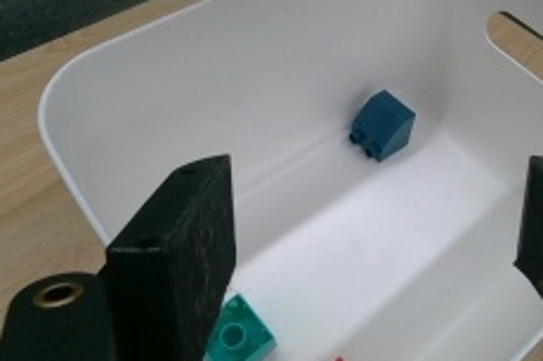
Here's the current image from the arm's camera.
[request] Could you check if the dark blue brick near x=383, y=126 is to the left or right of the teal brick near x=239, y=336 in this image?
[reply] right
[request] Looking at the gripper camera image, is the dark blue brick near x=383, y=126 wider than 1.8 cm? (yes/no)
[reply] Yes.
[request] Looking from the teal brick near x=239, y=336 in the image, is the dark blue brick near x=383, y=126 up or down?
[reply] up
